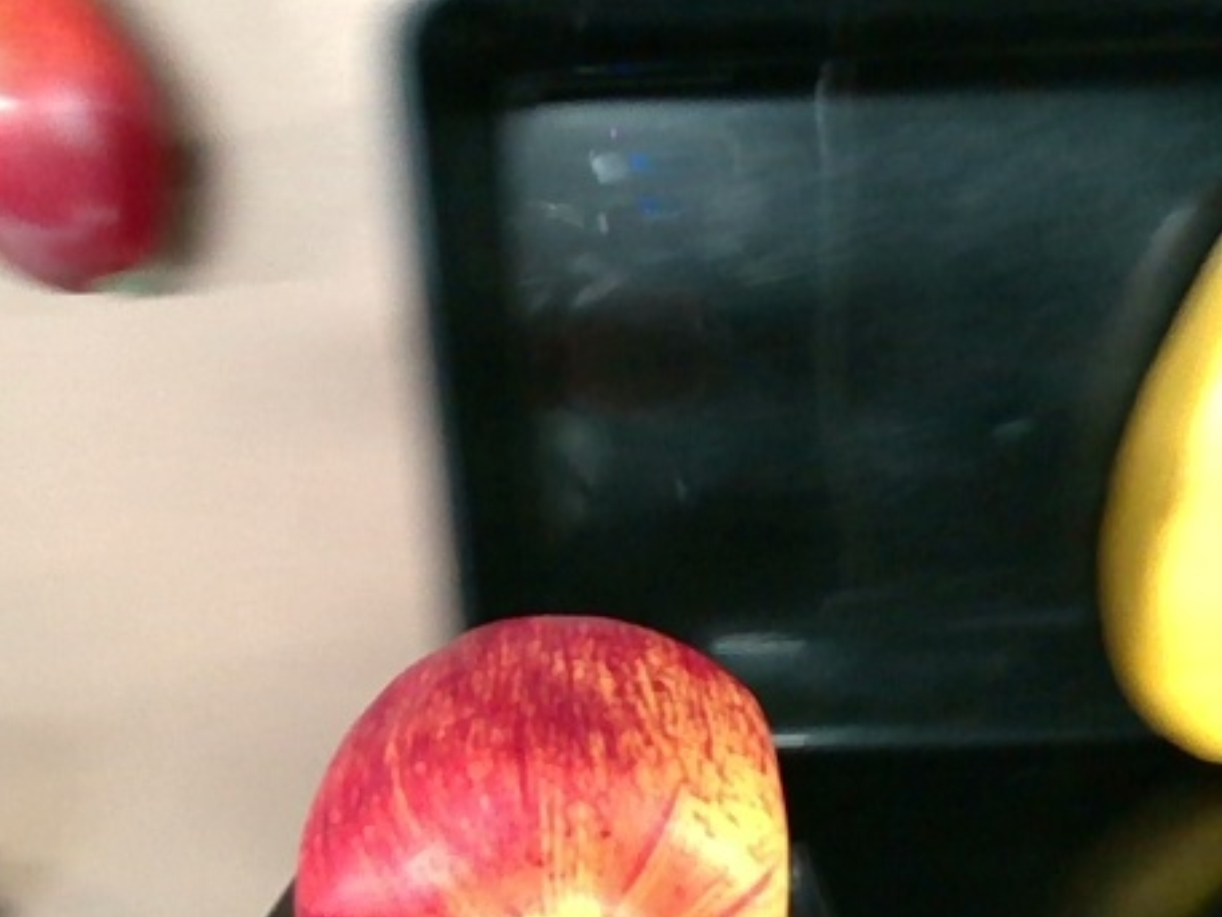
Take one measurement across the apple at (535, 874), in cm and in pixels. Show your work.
Physical span ≈ 6.3 cm
Edge pixels: (298, 874), (789, 874)
Span in pixels = 789 - 298 = 491 px
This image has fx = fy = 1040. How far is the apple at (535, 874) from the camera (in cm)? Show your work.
Depth = focal length × physical span / span in pixels = 1040 × 6.3 / 491 = 13.3 cm
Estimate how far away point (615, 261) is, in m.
0.303
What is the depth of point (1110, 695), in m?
0.352
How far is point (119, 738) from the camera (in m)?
0.360
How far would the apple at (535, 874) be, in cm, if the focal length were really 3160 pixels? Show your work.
Depth = focal length × physical span / span in pixels = 3160 × 6.3 / 491 = 40.5 cm
